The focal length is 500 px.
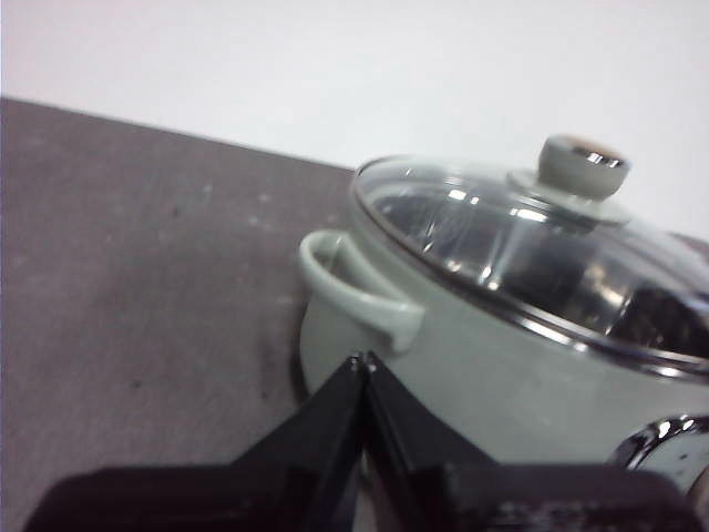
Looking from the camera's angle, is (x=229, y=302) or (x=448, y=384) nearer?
(x=448, y=384)

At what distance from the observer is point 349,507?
108 millimetres

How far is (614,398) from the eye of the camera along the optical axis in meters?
0.199

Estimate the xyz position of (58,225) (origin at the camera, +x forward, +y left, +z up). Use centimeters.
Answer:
(41.8, 25.2, 3.4)

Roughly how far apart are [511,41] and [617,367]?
695mm

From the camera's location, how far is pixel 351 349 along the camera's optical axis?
25.5 centimetres

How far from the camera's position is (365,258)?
236mm

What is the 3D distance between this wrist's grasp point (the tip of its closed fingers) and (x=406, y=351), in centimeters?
9.8

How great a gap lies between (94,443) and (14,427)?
3.9cm

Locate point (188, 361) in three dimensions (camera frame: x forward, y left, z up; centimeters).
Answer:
(32.1, 11.1, -6.1)

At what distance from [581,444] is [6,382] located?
28.8cm

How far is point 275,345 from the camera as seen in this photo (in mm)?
358

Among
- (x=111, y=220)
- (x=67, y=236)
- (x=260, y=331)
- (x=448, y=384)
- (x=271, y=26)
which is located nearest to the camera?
(x=448, y=384)

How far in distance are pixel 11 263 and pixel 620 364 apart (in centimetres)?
38.7

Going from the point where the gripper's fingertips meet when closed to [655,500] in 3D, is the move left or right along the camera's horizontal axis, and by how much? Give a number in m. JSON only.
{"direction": "right", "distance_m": 0.030}

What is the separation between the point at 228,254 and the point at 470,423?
11.74 inches

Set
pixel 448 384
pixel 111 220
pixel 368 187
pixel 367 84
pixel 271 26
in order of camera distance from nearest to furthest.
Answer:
pixel 448 384 < pixel 368 187 < pixel 111 220 < pixel 271 26 < pixel 367 84

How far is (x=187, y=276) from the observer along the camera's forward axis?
1.329 feet

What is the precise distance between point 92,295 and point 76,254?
2.28 inches

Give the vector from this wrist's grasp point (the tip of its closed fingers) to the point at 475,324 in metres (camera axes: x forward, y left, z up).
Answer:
(0.072, -0.046, 0.003)

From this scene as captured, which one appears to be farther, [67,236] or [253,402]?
[67,236]

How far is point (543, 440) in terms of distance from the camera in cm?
21.2

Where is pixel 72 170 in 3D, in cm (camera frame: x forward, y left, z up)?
(51.8, 29.7, 9.9)

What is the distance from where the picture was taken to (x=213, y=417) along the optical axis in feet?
0.945

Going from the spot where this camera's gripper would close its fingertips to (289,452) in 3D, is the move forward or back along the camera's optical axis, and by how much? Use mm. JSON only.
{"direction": "back", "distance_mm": 51}

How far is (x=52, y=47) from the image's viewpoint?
2.146 feet

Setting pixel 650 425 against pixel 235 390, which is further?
pixel 235 390
